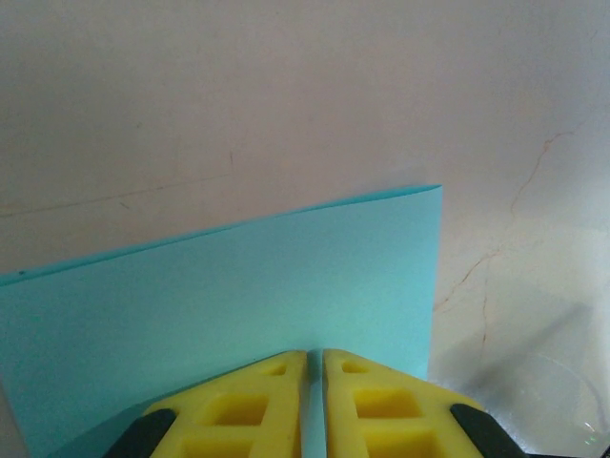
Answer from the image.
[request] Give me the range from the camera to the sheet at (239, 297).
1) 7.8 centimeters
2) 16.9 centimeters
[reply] 1) 7.8 centimeters
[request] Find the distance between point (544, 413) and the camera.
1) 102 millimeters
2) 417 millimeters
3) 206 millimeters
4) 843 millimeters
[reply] 3) 206 millimeters
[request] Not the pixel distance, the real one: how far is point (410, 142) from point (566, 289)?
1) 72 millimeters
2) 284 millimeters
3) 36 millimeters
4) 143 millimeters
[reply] 4) 143 millimeters
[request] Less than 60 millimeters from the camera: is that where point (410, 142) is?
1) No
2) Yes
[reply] 1) No
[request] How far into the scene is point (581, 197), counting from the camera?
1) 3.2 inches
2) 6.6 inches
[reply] 2) 6.6 inches
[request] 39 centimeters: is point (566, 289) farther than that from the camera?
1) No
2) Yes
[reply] 1) No
